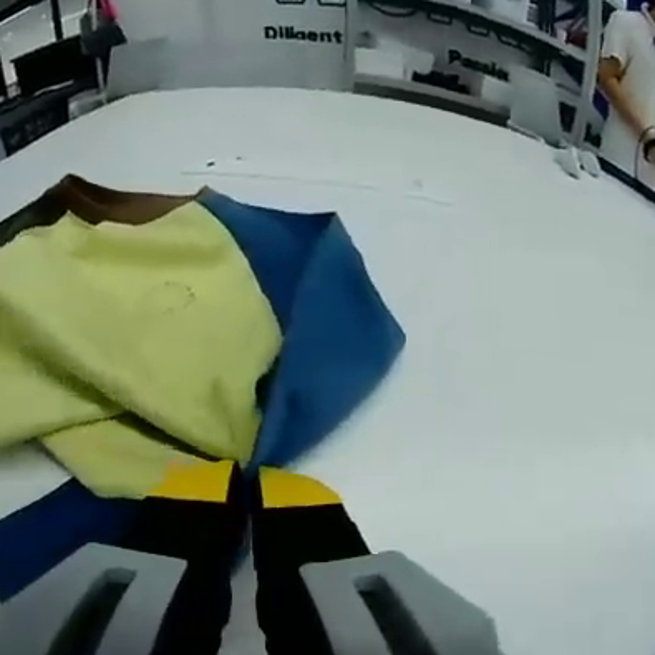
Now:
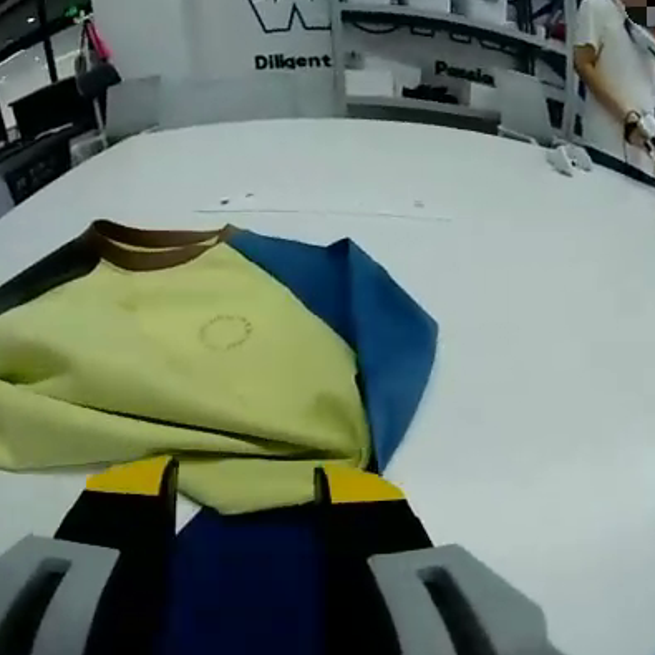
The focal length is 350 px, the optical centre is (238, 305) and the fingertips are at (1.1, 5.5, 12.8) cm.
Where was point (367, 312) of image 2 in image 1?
[319, 290]
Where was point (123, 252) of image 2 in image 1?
[90, 207]
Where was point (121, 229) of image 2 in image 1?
[95, 188]
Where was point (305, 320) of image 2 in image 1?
[248, 294]
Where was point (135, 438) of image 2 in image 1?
[50, 408]
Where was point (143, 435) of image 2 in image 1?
[58, 404]
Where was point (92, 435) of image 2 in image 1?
[13, 403]
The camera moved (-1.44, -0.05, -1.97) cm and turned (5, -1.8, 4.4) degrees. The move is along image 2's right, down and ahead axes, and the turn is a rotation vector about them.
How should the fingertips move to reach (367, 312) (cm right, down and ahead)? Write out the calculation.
In image 1: (319, 290)
Lens distortion: too large to triangulate
Estimated depth ≈ 19.6 cm
Right of the camera ≈ 7.6 cm
Down from the camera ≈ 0.4 cm
From the fingertips = (right, down, depth) − fingertips = (7.6, 0.4, 19.6) − (1.1, 5.5, 12.8) = (6.5, -5.1, 6.8) cm
Between the fingers? no
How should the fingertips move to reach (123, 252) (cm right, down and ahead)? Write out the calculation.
In image 1: (90, 207)
Lens distortion: too large to triangulate
Estimated depth ≈ 30.6 cm
Right of the camera ≈ -10.5 cm
Down from the camera ≈ -4.9 cm
From the fingertips = (right, down, depth) − fingertips = (-10.5, -4.9, 30.6) − (1.1, 5.5, 12.8) = (-11.6, -10.4, 17.8) cm
Between the fingers? no
